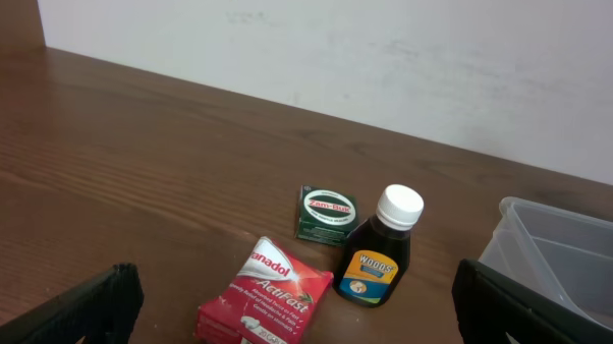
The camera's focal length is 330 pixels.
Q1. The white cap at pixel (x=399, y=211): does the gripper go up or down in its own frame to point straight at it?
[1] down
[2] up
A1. [1]

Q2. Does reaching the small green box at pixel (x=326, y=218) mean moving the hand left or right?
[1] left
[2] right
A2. [2]

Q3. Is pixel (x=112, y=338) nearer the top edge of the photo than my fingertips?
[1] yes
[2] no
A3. [2]

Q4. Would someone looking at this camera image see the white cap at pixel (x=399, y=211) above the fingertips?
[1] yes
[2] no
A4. [1]

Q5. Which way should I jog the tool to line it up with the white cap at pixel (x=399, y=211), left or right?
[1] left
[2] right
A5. [2]

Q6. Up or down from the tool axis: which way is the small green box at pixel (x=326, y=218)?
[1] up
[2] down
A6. [2]

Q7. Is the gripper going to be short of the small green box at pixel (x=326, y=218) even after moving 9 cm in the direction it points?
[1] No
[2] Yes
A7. [2]

